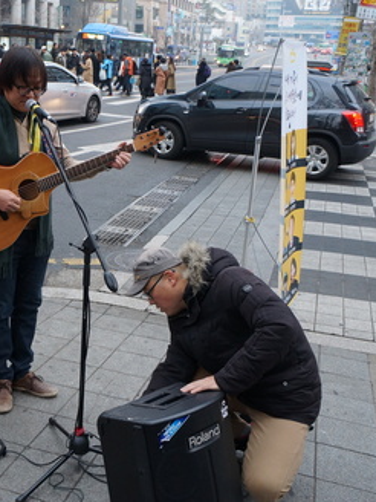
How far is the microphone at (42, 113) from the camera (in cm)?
303.7
